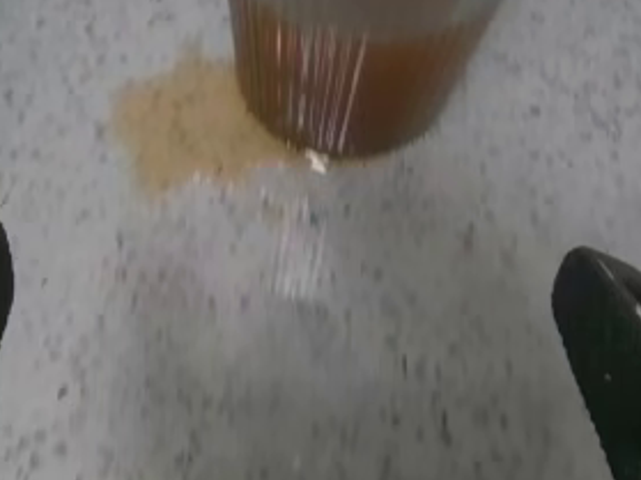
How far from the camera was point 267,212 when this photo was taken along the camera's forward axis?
23.1 cm

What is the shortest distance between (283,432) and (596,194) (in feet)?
0.40

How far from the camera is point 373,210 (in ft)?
0.77

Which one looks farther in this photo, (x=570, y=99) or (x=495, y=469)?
(x=570, y=99)

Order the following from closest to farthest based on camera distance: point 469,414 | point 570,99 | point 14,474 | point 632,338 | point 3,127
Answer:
1. point 632,338
2. point 14,474
3. point 469,414
4. point 3,127
5. point 570,99

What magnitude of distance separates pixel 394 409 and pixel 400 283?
38 millimetres

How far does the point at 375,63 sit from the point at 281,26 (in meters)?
0.03

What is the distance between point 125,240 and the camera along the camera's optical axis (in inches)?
8.75

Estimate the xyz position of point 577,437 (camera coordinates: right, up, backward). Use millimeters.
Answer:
(69, -54, -210)

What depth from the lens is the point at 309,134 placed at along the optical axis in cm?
22.9

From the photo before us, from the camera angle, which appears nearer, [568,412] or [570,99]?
[568,412]

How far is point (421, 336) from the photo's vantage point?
0.22 m

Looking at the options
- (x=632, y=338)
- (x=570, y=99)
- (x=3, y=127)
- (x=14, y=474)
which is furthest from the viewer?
(x=570, y=99)

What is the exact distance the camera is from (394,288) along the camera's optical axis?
22.4cm

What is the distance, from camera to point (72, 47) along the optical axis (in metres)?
0.25

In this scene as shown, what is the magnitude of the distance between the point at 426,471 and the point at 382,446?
0.043 ft

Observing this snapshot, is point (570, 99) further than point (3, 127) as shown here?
Yes

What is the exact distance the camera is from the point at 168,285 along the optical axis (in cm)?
21.7

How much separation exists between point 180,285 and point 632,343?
0.459 feet

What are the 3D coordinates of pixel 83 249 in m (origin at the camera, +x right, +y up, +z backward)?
(-0.072, -0.003, -0.220)

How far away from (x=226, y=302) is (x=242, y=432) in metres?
0.04

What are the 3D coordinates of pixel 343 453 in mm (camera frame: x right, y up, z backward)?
(6, -58, -202)

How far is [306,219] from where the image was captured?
0.758ft
